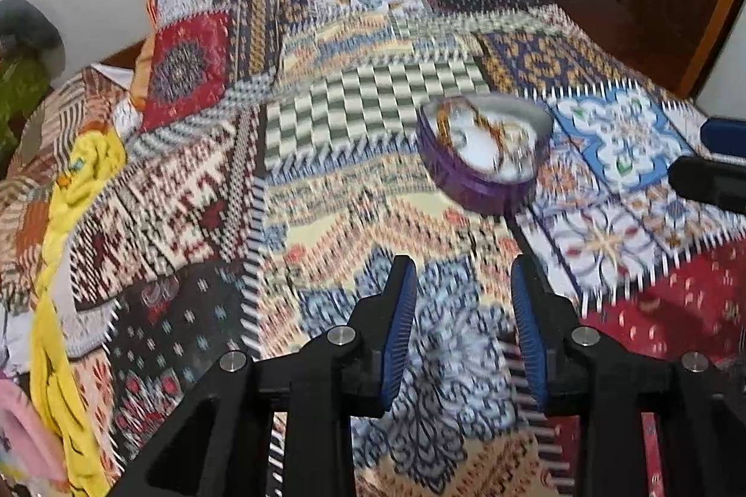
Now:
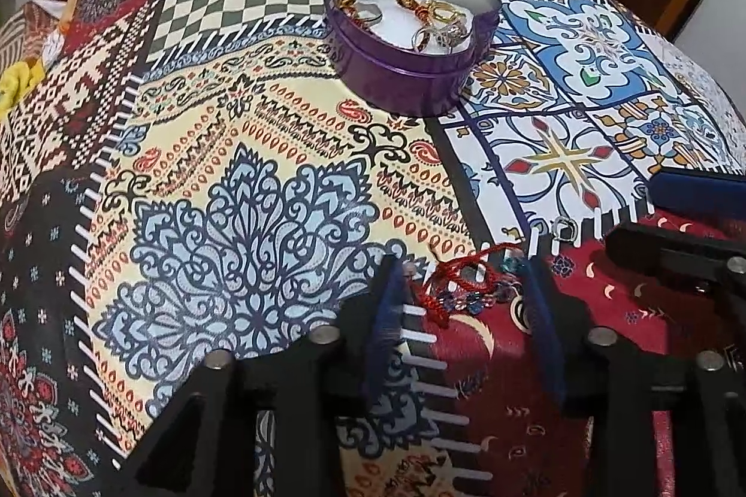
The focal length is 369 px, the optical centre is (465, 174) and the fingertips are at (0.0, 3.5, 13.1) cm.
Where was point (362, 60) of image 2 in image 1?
[457, 178]
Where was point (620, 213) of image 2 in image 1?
[643, 279]
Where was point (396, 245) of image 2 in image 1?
[497, 308]
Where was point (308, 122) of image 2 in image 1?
[425, 228]
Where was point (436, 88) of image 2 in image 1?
[513, 196]
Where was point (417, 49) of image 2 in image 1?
[497, 169]
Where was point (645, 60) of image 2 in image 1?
[669, 138]
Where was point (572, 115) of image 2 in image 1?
[610, 204]
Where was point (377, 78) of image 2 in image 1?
[469, 189]
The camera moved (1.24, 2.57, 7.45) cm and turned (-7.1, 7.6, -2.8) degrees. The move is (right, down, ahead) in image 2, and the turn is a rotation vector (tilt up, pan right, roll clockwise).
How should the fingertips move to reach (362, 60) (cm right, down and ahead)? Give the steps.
Match in image 1: (457, 178)
Lens distortion: too large to triangulate
Depth by eye: about 15.2 cm
Right of the camera: about -4.5 cm
Down from the camera: about -5.0 cm
Offset = (right, down, depth) - fingertips = (-4.5, -5.0, 15.2) - (0.0, 3.5, 13.1) = (-4.5, -8.5, 2.1) cm
Between the fingers? no
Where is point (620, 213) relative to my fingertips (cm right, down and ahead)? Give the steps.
Match in image 1: (643, 279)
Lens distortion: too large to triangulate
Depth by eye: about 14.7 cm
Right of the camera: about 6.6 cm
Down from the camera: about 1.7 cm
Offset = (right, down, depth) - fingertips = (6.6, 1.7, 14.7) - (0.0, 3.5, 13.1) = (6.6, -1.8, 1.6) cm
Between the fingers? no
